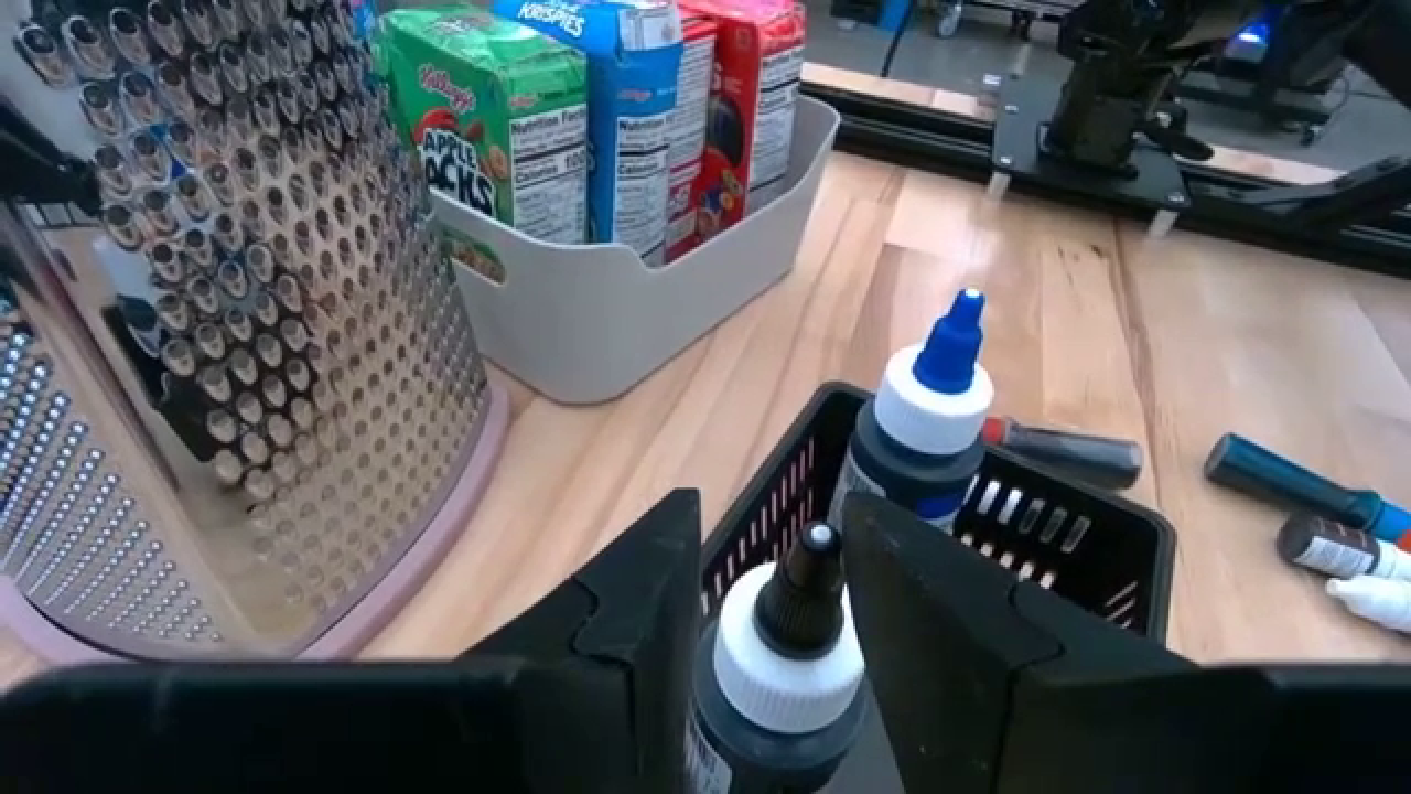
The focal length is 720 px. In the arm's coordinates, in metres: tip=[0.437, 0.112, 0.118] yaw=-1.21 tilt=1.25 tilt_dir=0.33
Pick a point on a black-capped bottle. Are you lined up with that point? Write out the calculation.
Black-capped bottle: at (783, 664)
Spot straight below the gripper: (763, 590)
Error right in the picture ≈ 0.004 m
Error up in the picture ≈ -0.007 m
Picture right, in the arm's axes = (cos(yaw), sin(yaw)) = (cos(-1.21), sin(-1.21)) = (0.353, -0.936)
Picture up, in the arm's axes = (-sin(yaw), cos(yaw)) = (0.936, 0.353)
Move = error right * picture right + error up * picture up = 0.004 * (0.353, -0.936) + (-0.007) * (0.936, 0.353) = (-0.005, -0.006) m
Target = tip + move = (0.437, 0.112) + (-0.005, -0.006) = (0.432, 0.106) m
Distance to move = sqrt((-0.005)^2 + (-0.006)^2) = 0.008 m
Lined up (within 0.02 m)? 0.008 < 0.02, so yes
